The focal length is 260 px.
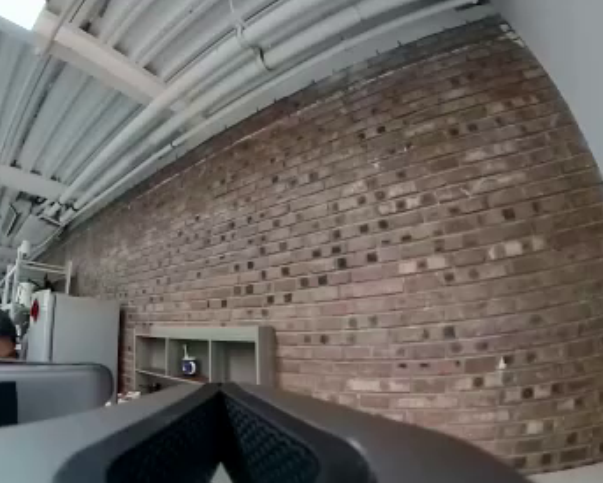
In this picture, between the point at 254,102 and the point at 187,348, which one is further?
the point at 254,102

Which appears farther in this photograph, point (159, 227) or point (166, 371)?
point (159, 227)

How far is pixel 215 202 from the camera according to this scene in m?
1.431

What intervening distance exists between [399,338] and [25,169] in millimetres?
3353

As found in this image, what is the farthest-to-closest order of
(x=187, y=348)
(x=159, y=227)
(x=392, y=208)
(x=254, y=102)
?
(x=159, y=227)
(x=254, y=102)
(x=187, y=348)
(x=392, y=208)

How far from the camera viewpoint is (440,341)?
2.825 ft

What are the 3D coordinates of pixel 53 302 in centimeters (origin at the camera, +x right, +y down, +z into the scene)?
(-144.0, 36.5, 110.2)

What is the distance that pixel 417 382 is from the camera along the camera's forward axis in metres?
0.853

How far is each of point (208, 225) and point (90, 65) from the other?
1125 mm

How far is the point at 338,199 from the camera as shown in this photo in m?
1.136

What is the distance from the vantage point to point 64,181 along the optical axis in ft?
6.789

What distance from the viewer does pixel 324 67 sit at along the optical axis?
4.141ft

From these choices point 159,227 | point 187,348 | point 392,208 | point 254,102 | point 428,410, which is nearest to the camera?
point 428,410

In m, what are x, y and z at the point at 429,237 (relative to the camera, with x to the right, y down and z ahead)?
(0.455, -0.015, 0.958)

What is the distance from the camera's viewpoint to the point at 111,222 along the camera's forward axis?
6.441 ft

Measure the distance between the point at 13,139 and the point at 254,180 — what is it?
7.239ft

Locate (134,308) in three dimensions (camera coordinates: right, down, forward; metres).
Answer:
(-1.131, 0.468, 1.551)

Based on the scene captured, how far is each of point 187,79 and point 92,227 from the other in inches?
78.26

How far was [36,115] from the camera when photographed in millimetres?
1263

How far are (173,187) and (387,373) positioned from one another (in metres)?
1.617

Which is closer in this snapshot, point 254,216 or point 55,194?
point 254,216

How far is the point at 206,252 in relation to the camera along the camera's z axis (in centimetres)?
137.5

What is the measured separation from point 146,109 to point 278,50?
2.535ft
